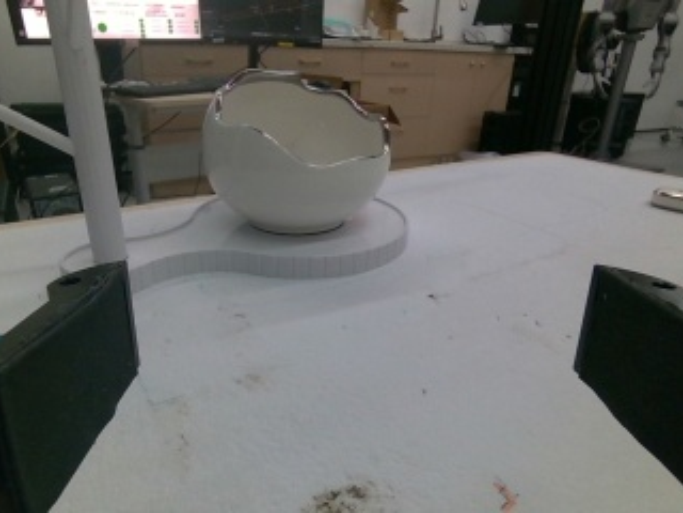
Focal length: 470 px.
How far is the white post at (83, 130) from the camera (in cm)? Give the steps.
Actual span: about 1.9 cm
Endpoints: (69, 133), (105, 126)
Span in the image = sqrt((105 - 69)^2 + (133 - 126)^2) = 37 px
Depth = focal length * actual span / span in the image = 470 * 1.9 / 37 = 24.1 cm
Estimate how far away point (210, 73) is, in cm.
227.2
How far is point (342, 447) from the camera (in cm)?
17.3
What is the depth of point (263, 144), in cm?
28.2
